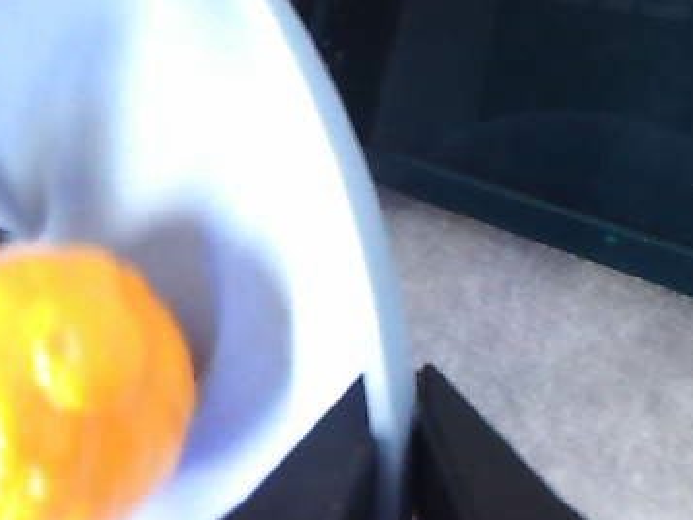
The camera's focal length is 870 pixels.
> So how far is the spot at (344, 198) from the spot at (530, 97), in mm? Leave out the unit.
163
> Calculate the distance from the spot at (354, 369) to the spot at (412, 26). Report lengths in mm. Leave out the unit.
163
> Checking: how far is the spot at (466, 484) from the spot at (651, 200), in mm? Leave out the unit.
146
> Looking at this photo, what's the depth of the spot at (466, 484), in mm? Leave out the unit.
88
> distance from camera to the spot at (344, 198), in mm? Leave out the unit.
84
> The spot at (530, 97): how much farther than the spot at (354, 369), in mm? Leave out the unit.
114
